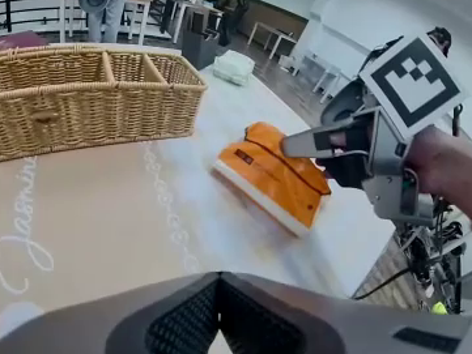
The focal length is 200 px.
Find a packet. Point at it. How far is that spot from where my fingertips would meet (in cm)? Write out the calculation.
Where the fingertips would meet: pixel (234, 269), depth ≈ 11.0 cm
Packet: pixel (273, 178), depth ≈ 24.9 cm
Forward = object depth - fingertip depth = 24.9 - 11.0 = 13.9 cm
Right of the fingertips ≈ 6.1 cm
Down from the fingertips ≈ -5.4 cm
Total distance = sqrt(forward^2 + right^2 + down^2) = sqrt(13.9^2 + 6.1^2 + (-5.4)^2) = 16.1 cm
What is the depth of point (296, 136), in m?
0.21
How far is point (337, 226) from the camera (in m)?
0.30
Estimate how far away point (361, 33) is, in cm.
290.1
